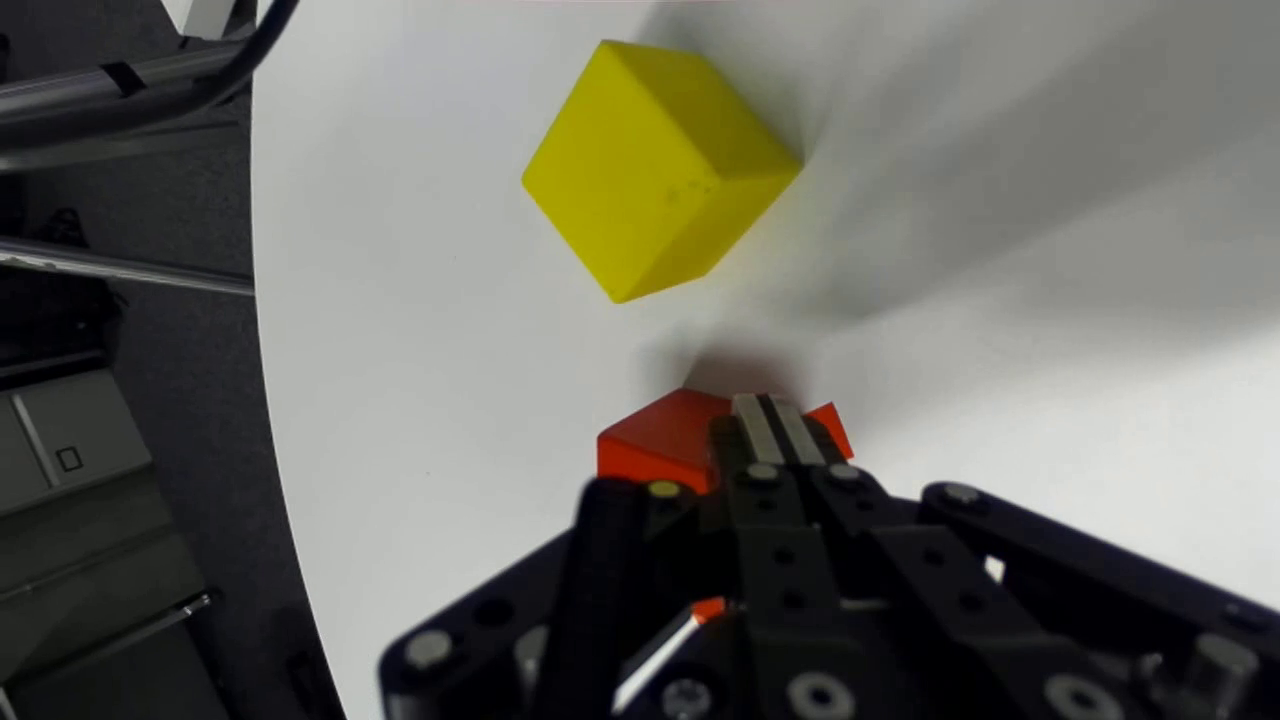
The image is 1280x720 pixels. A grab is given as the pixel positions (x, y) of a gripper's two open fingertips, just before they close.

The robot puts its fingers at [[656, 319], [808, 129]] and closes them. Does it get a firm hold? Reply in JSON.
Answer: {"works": true}

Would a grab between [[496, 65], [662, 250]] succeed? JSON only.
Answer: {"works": false, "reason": "finger_hits_object"}

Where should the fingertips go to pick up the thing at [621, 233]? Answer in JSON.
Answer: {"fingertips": [[634, 310], [780, 70]]}

